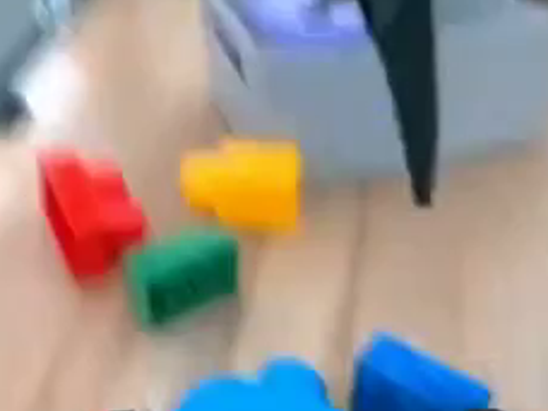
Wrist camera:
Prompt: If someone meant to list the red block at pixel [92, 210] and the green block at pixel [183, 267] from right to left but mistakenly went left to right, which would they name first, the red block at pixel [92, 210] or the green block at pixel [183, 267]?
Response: the red block

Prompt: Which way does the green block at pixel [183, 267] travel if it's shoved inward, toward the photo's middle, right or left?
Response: right

